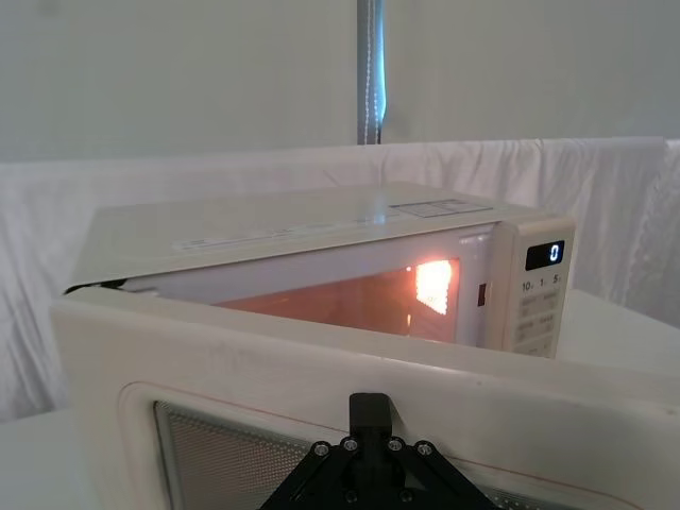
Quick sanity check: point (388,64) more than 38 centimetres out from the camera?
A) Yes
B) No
A
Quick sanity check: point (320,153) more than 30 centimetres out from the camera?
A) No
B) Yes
B
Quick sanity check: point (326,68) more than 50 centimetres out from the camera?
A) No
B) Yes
B
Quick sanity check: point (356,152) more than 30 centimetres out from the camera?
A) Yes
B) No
A
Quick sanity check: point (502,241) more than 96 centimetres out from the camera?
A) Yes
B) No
B
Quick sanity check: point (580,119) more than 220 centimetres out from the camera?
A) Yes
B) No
B
